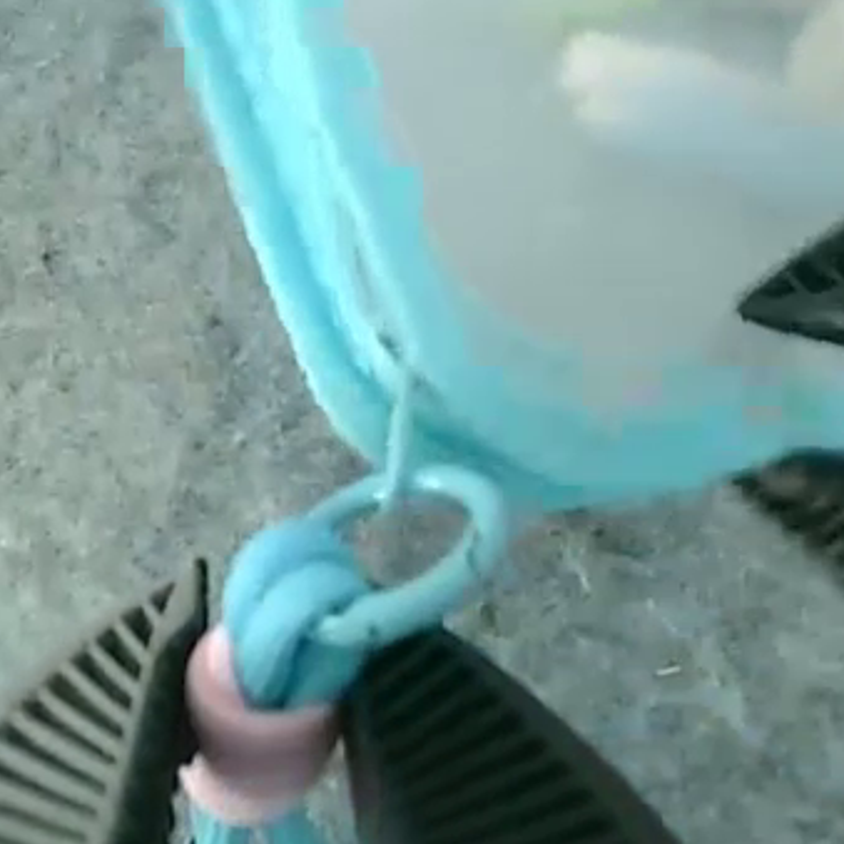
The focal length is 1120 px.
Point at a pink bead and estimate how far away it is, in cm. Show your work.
Pixel: (260, 750)
Edges: (187, 699), (308, 788)
Apparent size = √((308 - 187)² + (788 - 699)²) = 150 px
Actual size ≈ 1.6 cm
Depth = focal length × actual size / apparent size = 1120 × 1.6 / 150 = 11.9 cm
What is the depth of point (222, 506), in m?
0.245
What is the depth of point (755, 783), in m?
0.209
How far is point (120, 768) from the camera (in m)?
0.093
